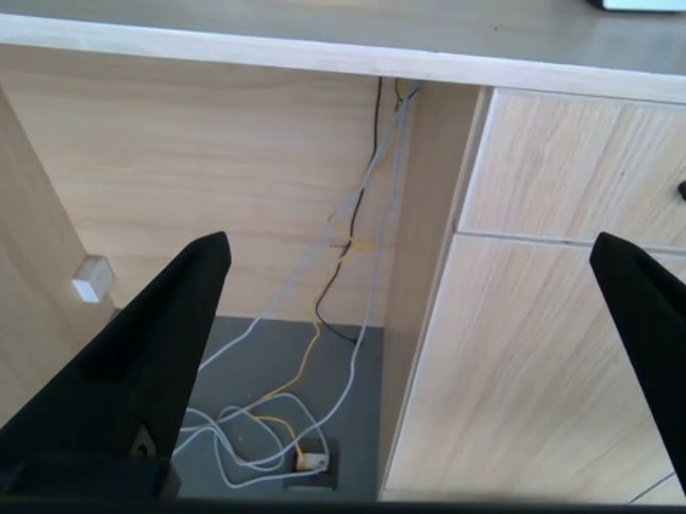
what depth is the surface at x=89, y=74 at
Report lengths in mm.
~893 millimetres
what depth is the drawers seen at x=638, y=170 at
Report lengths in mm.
~305 millimetres
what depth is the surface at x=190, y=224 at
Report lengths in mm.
~1128 millimetres
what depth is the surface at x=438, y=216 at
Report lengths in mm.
~418 millimetres
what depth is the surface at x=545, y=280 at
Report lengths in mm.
~392 millimetres
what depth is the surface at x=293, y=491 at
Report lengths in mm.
~1061 millimetres
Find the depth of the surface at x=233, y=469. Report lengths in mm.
~1093 millimetres
